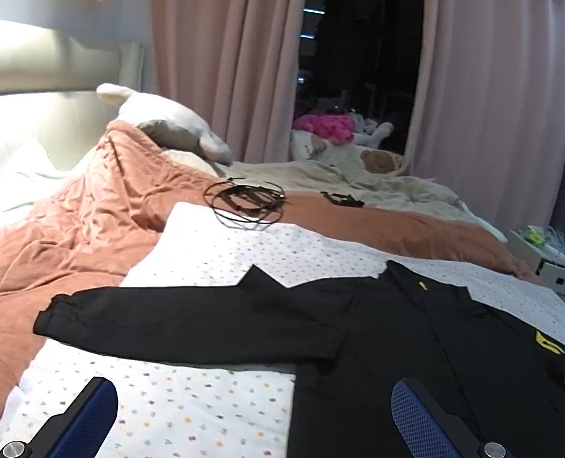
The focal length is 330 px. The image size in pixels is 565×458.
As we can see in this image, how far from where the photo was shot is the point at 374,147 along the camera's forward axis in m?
1.71

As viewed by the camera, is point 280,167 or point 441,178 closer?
point 280,167

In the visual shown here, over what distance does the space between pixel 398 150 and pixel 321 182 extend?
2.316ft

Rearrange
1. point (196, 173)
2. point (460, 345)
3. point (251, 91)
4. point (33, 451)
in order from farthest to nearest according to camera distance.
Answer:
point (251, 91), point (196, 173), point (460, 345), point (33, 451)

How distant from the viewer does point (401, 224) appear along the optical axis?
90.7 centimetres

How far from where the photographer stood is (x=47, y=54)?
808 mm

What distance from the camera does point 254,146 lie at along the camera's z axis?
5.256ft

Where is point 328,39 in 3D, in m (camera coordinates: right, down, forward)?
(0.309, -1.211, 1.833)

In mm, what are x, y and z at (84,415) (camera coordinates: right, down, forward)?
(-57, 52, 71)

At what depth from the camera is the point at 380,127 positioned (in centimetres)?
170.1

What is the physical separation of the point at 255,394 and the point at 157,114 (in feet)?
2.87

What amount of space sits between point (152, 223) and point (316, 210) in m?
0.43

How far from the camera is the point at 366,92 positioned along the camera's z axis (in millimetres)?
2069

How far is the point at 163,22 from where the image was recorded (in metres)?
1.36

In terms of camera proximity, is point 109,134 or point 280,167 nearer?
point 109,134

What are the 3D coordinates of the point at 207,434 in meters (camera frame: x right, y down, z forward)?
(-0.077, 0.215, 0.292)

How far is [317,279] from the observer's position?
69.4 cm

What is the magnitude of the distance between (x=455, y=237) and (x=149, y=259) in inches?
33.02

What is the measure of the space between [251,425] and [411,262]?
65.1 cm

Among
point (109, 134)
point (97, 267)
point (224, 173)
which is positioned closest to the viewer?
point (97, 267)

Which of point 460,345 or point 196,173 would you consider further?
point 196,173

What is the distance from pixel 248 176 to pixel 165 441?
103.8 cm

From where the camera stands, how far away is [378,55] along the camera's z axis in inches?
72.63
